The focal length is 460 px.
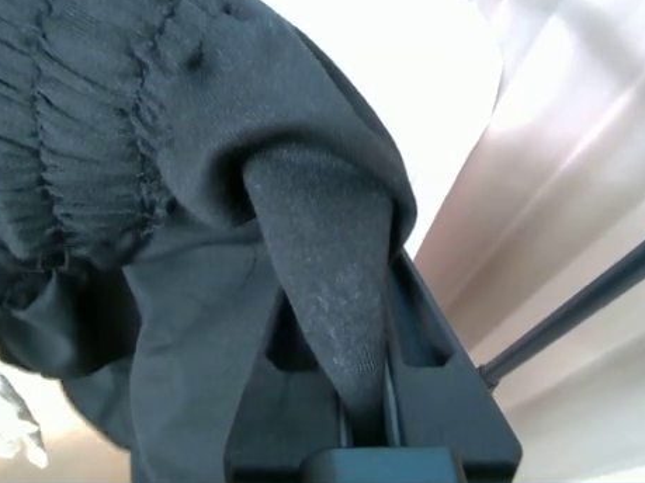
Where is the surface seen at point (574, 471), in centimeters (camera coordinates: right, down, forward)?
(36.4, 33.3, 65.8)

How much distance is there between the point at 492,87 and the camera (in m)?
0.482

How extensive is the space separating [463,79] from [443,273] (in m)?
0.382

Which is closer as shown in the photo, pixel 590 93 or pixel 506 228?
pixel 590 93

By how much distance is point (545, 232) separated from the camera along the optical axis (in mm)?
568

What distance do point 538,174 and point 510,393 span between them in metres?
0.381

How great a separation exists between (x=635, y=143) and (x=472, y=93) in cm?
16.3

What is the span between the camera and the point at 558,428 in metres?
0.676

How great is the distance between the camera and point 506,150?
56.6 cm

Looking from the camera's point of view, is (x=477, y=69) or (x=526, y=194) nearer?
(x=477, y=69)

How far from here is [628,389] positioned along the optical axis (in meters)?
0.561

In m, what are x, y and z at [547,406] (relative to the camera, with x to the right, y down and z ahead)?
(0.343, 0.253, 0.697)

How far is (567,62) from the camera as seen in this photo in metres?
0.468

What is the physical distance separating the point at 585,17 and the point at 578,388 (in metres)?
0.479

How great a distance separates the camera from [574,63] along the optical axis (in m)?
0.467

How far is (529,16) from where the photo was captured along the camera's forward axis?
45.6 centimetres

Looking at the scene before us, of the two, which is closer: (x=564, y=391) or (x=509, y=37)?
(x=509, y=37)

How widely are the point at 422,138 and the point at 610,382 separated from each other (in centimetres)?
40.1

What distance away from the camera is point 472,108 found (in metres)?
0.485

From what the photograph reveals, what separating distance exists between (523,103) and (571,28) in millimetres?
87

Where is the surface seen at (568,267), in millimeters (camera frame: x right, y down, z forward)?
(271, 29, 507)
